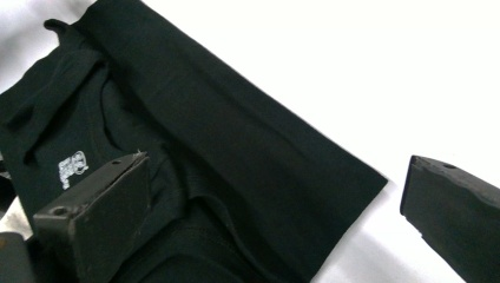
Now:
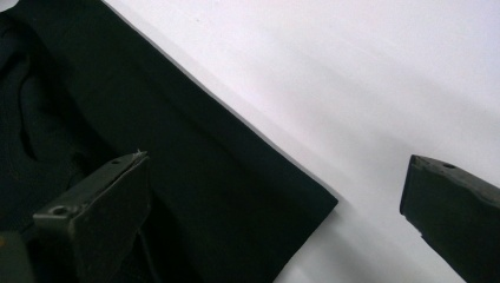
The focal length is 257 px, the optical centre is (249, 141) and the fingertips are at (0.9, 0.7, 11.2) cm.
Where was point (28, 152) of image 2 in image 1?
[113, 144]
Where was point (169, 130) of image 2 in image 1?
[232, 124]
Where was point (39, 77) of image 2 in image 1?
[115, 81]
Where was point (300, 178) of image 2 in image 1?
[352, 162]
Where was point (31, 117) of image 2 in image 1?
[115, 114]
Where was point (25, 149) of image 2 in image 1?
[109, 141]
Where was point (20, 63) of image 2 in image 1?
[101, 69]
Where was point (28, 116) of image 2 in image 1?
[111, 113]
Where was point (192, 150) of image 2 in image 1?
[255, 141]
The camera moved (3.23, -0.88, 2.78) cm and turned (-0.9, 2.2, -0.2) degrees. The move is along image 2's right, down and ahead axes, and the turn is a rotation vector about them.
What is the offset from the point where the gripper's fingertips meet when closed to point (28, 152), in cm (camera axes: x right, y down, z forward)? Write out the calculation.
Match in image 1: (113, 144)
Lens distortion: small
With the camera's turn undone = (113, 144) rotated by (0.9, -2.2, 0.2) degrees = (100, 139)
Parallax in x = 100 - 28 = 72 px
Pixels from centre = 100 - 249 = -149 px
Depth = (focal length * move right - pixels from centre * move ahead) / parallax = (257 * 3.23 - (-149) * 2.78) / 72 = (830.11 - (-414.22)) / 72 = 1244.33 / 72 = 17.3 cm
Right of the camera = (x - centre x) * depth / focal length = (28 - 249) * 17.3 / 257 = -14.9 cm
Down from the camera = (y - centre y) * depth / focal length = (152 - 141) * 17.3 / 257 = 0.7 cm
From the fingertips = (right, down, depth) - fingertips = (-14.9, 0.7, 17.3) - (0.9, 0.7, 11.2) = (-15.8, 0.0, 6.1) cm
Between the fingers? no
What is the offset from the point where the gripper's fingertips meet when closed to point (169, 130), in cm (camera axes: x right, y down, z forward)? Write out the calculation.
Match in image 1: (232, 124)
Lens distortion: small
With the camera's turn undone = (232, 124) rotated by (0.9, -2.2, 0.2) degrees = (222, 120)
Parallax in x = 222 - 169 = 53 px
Pixels from centre = 222 - 249 = -27 px
Depth = (focal length * move right - pixels from centre * move ahead) / parallax = (257 * 3.23 - (-27) * 2.78) / 53 = (830.11 - (-75.06)) / 53 = 905.17 / 53 = 17.1 cm
Right of the camera = (x - centre x) * depth / focal length = (169 - 249) * 17.1 / 257 = -5.3 cm
Down from the camera = (y - centre y) * depth / focal length = (130 - 141) * 17.1 / 257 = -0.7 cm
From the fingertips = (right, down, depth) - fingertips = (-5.3, -0.7, 17.1) - (0.9, 0.7, 11.2) = (-6.2, -1.4, 5.9) cm
Between the fingers? no
